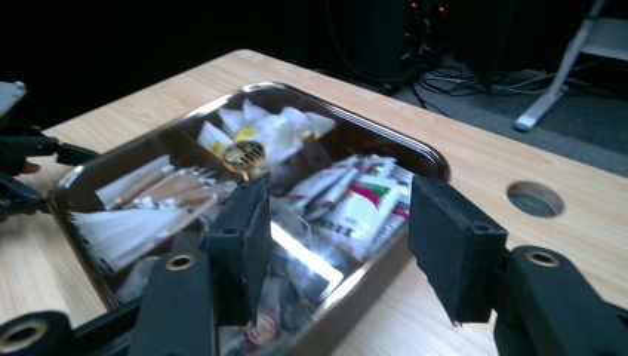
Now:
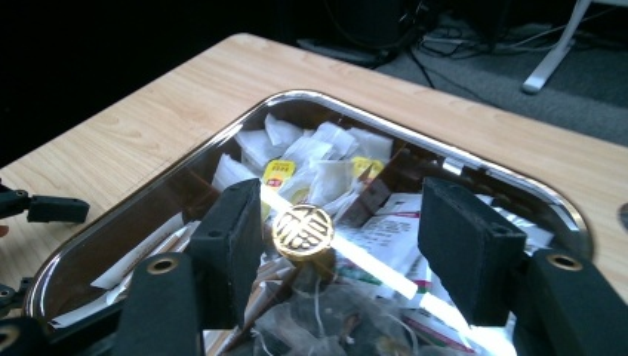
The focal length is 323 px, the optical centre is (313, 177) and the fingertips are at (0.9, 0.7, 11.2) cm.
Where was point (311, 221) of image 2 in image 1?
[252, 151]
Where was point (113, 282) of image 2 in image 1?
[111, 198]
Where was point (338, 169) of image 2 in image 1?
[288, 135]
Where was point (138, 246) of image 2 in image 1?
[132, 175]
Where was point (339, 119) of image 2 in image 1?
[300, 106]
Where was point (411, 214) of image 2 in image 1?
[337, 167]
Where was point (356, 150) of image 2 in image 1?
[307, 126]
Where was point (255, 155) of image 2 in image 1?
[231, 124]
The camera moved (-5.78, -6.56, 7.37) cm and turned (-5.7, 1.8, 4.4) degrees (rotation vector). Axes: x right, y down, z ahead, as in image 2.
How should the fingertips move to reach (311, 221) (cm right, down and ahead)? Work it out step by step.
Same point in image 1: (252, 151)
Lens distortion: small
Corrected for the turn = (252, 151) rotated by (5.7, -1.8, -4.4) degrees = (237, 123)
Shift in y = 123 - 221 = -98 px
Pixels from centre = 123 - 177 = -54 px
Depth = (focal length · move down - pixels from centre · move ahead) / shift = (323 · (-6.56) - (-54) · 7.37) / (-98) = (-2118.88 - (-397.98)) / (-98) = -1720.9 / (-98) = 17.6 cm
Right of the camera = (x - centre x) · depth / focal length = (311 - 313) · 17.6 / 323 = -0.1 cm
Down from the camera = (y - centre y) · depth / focal length = (221 - 177) · 17.6 / 323 = 2.4 cm
Offset = (right, down, depth) - fingertips = (-0.1, 2.4, 17.6) - (0.9, 0.7, 11.2) = (-1.0, 1.7, 6.4) cm
Between the fingers? no
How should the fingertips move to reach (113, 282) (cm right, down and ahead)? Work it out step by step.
Same point in image 1: (111, 198)
Lens distortion: small
Corrected for the turn = (111, 198) rotated by (5.7, -1.8, -4.4) degrees = (98, 182)
Shift in y = 182 - 282 = -100 px
Pixels from centre = 182 - 177 = 5 px
Depth = (focal length · move down - pixels from centre · move ahead) / shift = (323 · (-6.56) - 5 · 7.37) / (-100) = (-2118.88 - 36.85) / (-100) = -2155.73 / (-100) = 21.6 cm
Right of the camera = (x - centre x) · depth / focal length = (113 - 313) · 21.6 / 323 = -13.4 cm
Down from the camera = (y - centre y) · depth / focal length = (282 - 177) · 21.6 / 323 = 7.0 cm
Offset = (right, down, depth) - fingertips = (-13.4, 7.0, 21.6) - (0.9, 0.7, 11.2) = (-14.3, 6.3, 10.4) cm
Between the fingers? no
